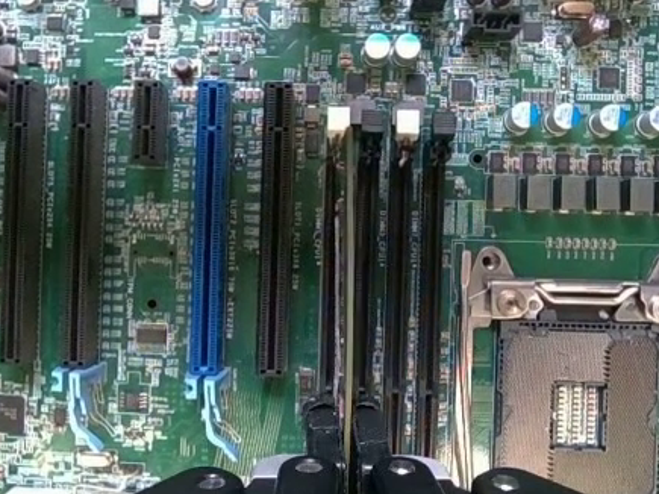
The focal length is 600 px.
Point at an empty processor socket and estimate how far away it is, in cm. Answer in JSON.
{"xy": [584, 399], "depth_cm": 18.6}
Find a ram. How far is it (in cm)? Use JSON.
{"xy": [344, 262], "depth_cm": 18.8}
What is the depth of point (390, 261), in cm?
18.8
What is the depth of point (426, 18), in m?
0.192
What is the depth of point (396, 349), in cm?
18.8
